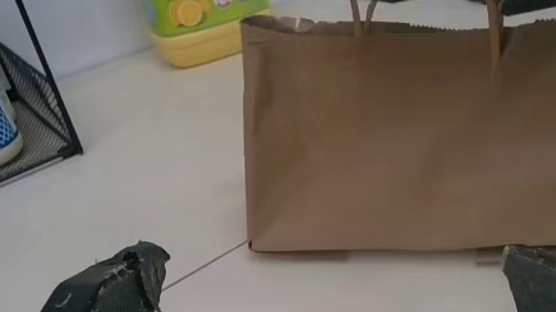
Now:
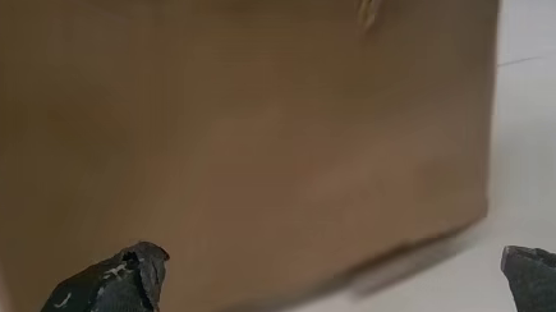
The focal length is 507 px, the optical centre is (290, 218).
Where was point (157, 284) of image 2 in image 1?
on the gripper
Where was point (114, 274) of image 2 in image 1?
on the gripper
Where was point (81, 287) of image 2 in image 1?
on the gripper
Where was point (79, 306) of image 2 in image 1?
on the gripper
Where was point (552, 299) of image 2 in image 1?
on the gripper
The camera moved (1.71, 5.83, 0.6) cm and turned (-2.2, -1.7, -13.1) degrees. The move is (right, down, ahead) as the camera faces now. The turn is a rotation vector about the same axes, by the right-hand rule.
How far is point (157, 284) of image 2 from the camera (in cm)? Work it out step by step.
Same point in image 1: it moves with the camera, so can't triangulate
Estimated depth ~ 10.3 cm
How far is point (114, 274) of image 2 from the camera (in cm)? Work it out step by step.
Same point in image 1: it moves with the camera, so can't triangulate
Estimated depth ~ 8.2 cm
